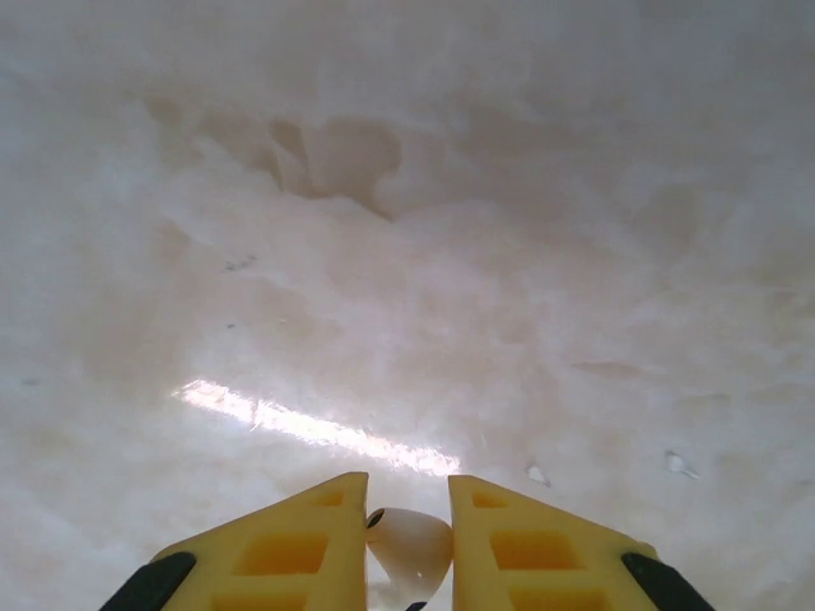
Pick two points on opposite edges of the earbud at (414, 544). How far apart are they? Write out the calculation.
Actual size ≈ 1.7 cm
Edge pixels: (391, 508), (439, 585)
Size in the image = √((439 − 391)² + (585 − 508)²) = 91 px
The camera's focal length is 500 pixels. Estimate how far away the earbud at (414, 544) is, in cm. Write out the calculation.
Distance from the camera = focal length × actual size / size in the image = 500 × 1.7 / 91 = 9.3 cm
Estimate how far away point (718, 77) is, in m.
0.148
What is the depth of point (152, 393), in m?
0.170
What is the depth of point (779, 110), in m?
0.151
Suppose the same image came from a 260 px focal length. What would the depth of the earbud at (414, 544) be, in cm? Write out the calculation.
Distance from the camera = focal length × actual size / size in the image = 260 × 1.7 / 91 = 4.9 cm
